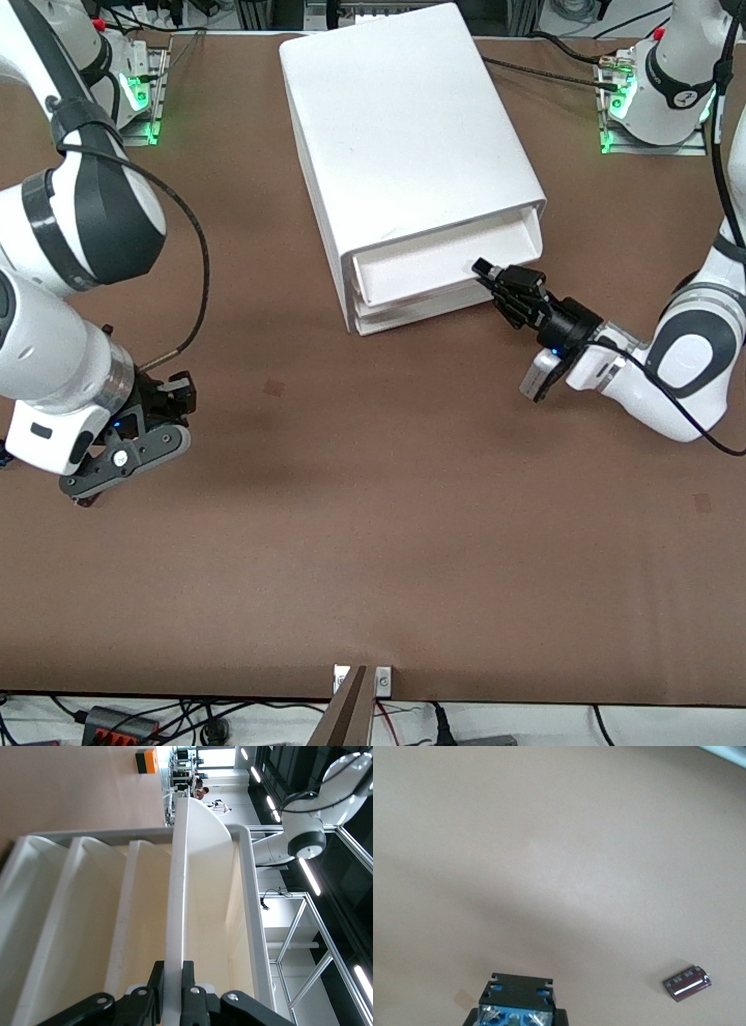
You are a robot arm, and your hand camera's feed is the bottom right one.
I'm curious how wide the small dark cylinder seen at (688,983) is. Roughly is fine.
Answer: 33 mm
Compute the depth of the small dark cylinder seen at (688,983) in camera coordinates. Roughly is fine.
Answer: 382 mm
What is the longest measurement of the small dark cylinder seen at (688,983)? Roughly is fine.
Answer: 56 mm
